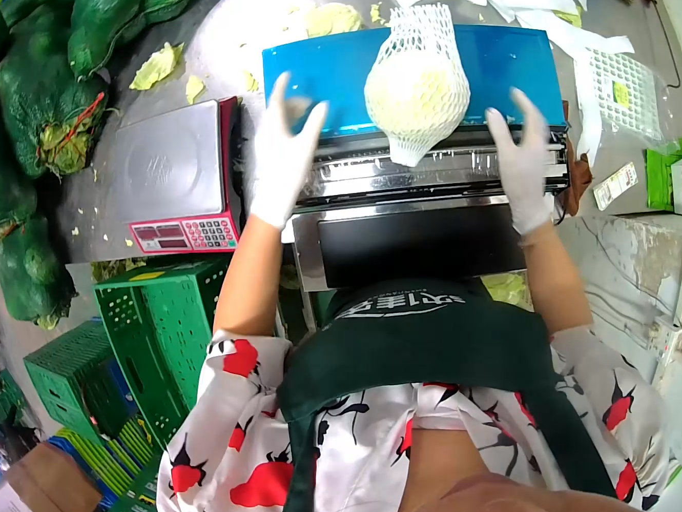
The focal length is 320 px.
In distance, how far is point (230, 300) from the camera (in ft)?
1.217

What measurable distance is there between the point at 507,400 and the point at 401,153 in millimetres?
317

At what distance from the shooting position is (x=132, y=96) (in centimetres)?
62.5

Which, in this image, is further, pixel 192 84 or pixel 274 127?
pixel 192 84

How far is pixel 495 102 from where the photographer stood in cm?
39.6

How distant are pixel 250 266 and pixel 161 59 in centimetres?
66.1

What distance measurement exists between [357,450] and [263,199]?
28.6cm

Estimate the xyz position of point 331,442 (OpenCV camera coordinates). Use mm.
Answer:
(-7, 128, 190)

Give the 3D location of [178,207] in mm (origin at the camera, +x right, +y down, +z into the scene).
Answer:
(-324, -92, 562)

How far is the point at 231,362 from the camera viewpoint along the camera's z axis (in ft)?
0.918

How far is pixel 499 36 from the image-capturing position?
1.185 feet

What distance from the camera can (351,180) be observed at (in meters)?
0.585

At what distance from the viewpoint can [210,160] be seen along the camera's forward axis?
533mm

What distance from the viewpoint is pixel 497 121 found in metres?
0.303

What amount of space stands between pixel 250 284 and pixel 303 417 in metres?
0.188

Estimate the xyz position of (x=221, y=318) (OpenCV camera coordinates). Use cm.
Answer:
(-15.3, 8.1, 37.9)

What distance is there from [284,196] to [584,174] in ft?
1.958

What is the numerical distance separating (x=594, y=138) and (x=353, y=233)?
570 mm

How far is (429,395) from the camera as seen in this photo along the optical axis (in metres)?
0.204
